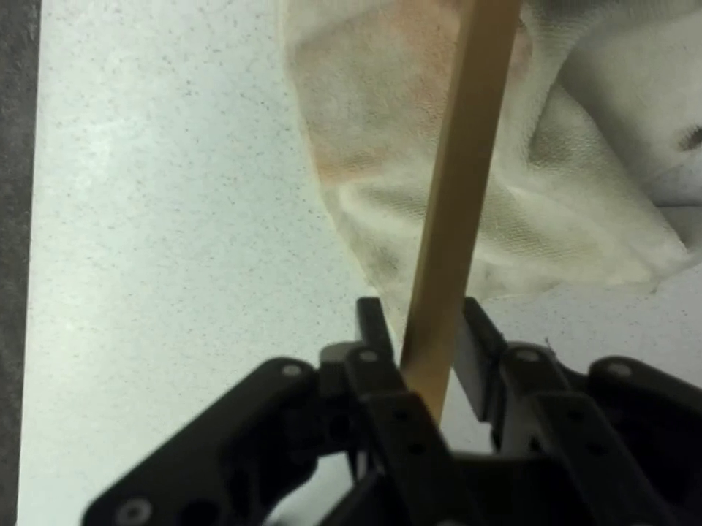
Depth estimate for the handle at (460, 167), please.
150 millimeters

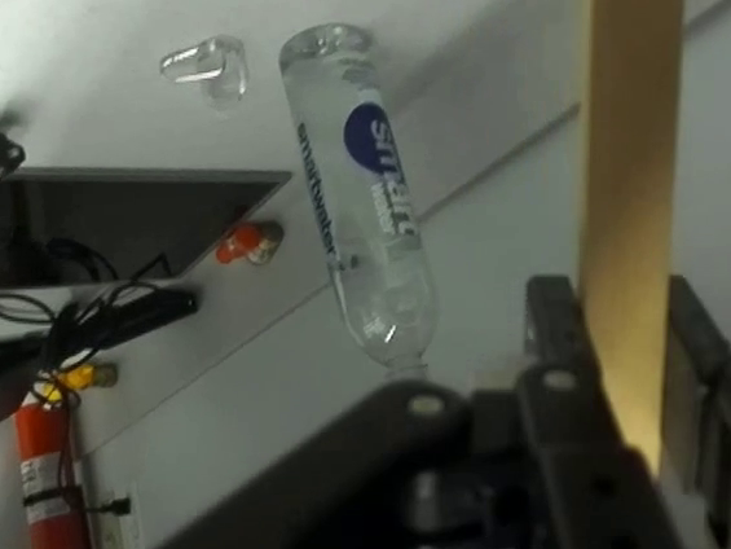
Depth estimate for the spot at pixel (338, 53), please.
756 millimeters

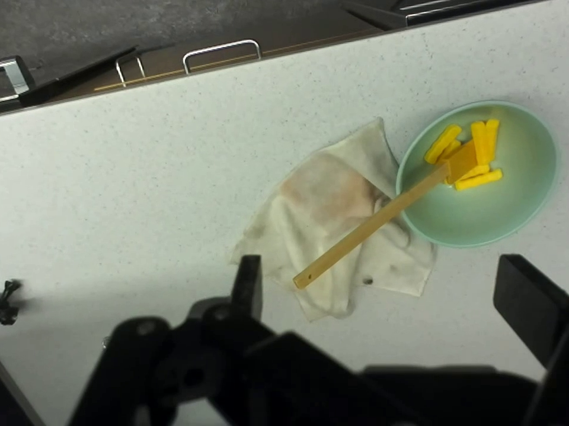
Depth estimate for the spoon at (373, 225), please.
450 millimeters

